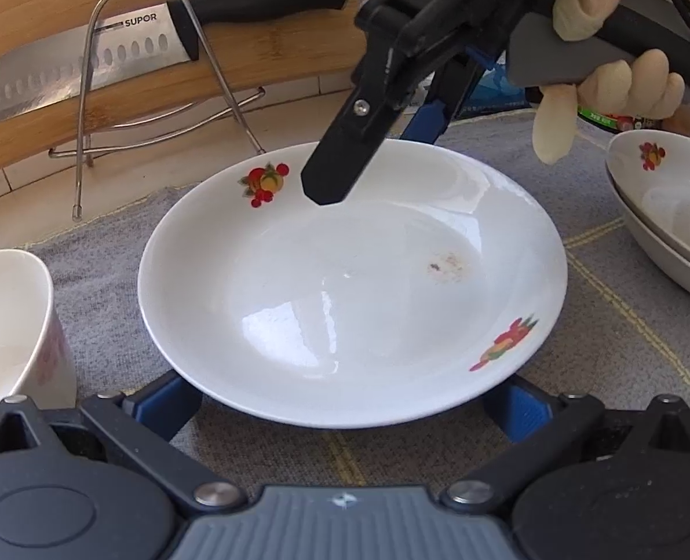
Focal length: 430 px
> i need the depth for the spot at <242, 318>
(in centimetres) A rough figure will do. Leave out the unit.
18
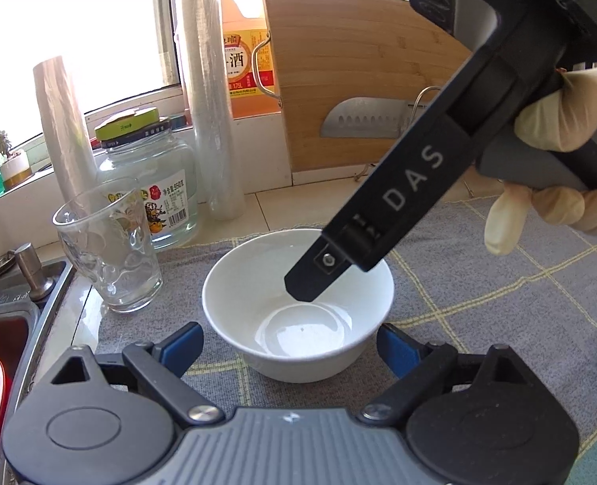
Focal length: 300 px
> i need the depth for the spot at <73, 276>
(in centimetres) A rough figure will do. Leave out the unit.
26
